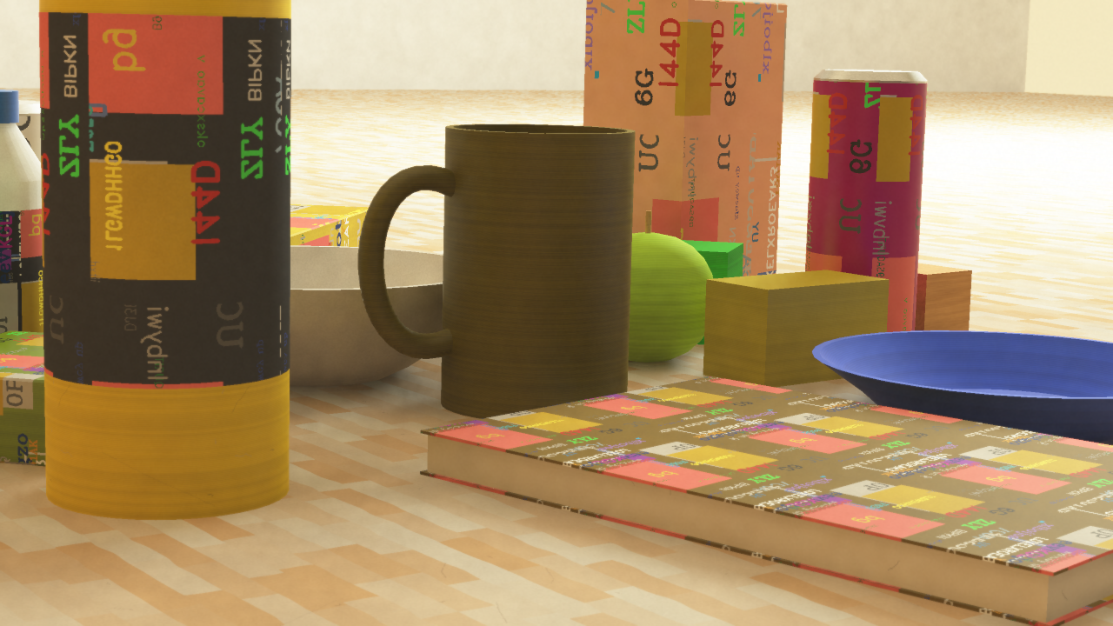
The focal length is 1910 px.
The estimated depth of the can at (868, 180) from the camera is 88.1 cm.
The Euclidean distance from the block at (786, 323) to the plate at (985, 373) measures 8.7 cm.
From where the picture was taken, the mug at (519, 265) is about 72.3 cm away.
